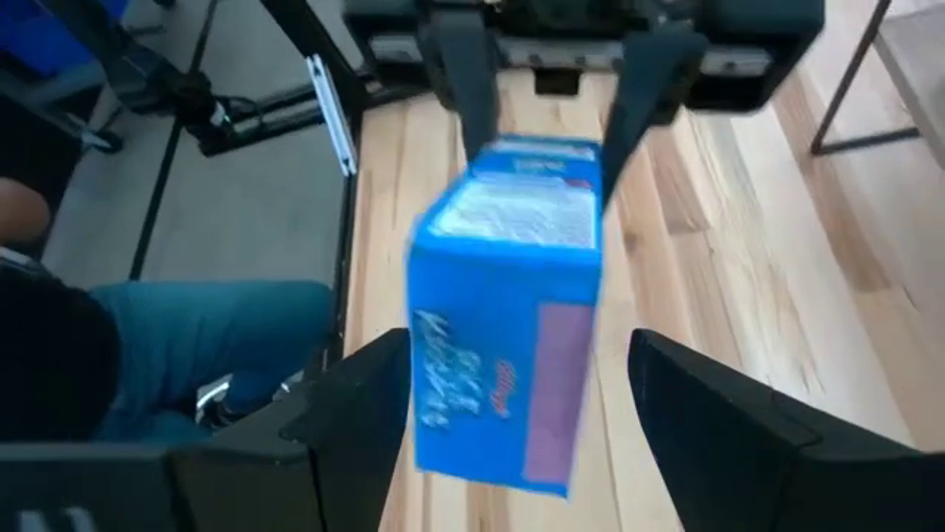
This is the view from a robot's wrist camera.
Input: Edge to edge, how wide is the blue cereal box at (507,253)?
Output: 41 millimetres.
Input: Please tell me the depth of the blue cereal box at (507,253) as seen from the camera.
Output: 99 millimetres.
